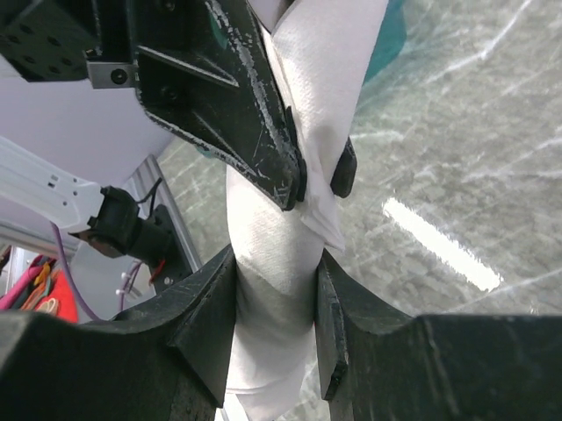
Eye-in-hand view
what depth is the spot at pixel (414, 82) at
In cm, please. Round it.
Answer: 43 centimetres
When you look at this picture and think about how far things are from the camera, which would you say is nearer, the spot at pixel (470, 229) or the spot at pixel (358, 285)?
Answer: the spot at pixel (358, 285)
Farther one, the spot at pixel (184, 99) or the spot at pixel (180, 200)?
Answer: the spot at pixel (180, 200)
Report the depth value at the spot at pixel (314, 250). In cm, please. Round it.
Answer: 11 centimetres
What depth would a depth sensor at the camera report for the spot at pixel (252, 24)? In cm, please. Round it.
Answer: 9 centimetres
